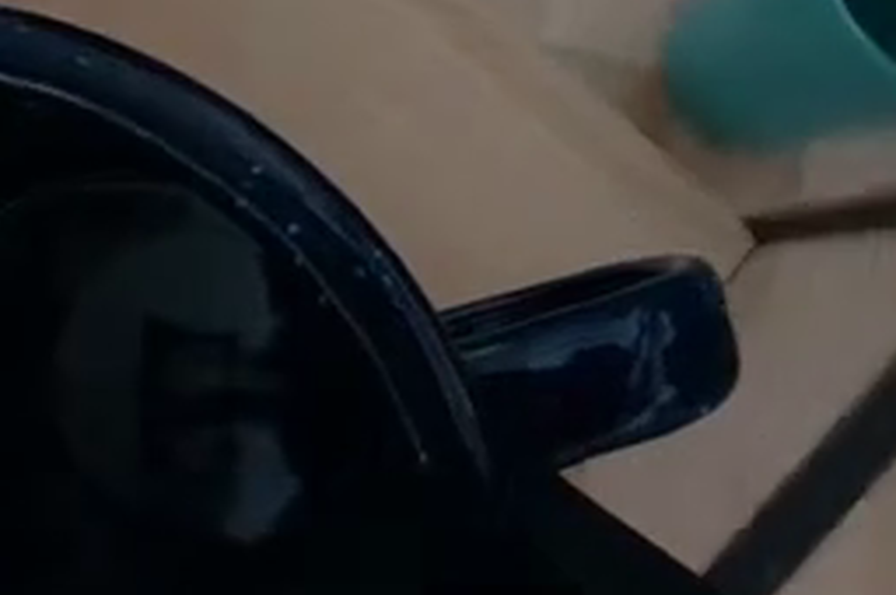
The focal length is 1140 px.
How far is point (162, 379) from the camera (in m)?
0.147
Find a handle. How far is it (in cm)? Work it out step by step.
Pixel: (596, 351)
Opposite edges: (574, 274), (622, 446)
Apparent size = sqrt((622 - 574)^2 + (446 - 274)^2) = 179 px
Actual size: about 1.8 cm
Distance from the camera = focal length * actual size / apparent size = 1140 * 1.8 / 179 = 11.5 cm
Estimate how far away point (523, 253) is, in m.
0.312
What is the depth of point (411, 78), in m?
0.312
